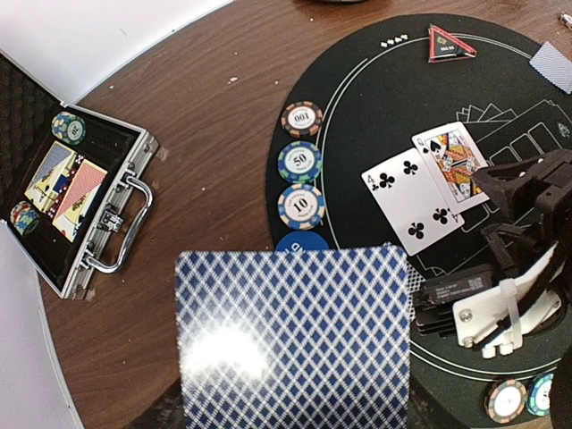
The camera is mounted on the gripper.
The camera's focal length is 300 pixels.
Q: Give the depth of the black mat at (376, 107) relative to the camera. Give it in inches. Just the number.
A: 11.1
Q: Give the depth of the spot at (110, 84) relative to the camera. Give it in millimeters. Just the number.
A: 376
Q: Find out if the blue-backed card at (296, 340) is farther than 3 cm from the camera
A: Yep
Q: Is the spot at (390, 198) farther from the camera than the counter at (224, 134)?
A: Nope
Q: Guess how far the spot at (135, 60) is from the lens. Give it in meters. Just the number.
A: 0.381
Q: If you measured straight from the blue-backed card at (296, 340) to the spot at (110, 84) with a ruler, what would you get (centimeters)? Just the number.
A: 48.5
